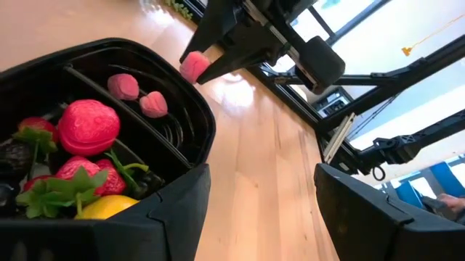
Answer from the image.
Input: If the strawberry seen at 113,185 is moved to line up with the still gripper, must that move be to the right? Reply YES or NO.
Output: YES
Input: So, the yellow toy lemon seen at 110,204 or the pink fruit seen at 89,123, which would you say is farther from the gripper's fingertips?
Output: The pink fruit
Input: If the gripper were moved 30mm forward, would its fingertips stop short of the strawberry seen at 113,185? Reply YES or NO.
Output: YES
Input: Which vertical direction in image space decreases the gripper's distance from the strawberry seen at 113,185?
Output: Down
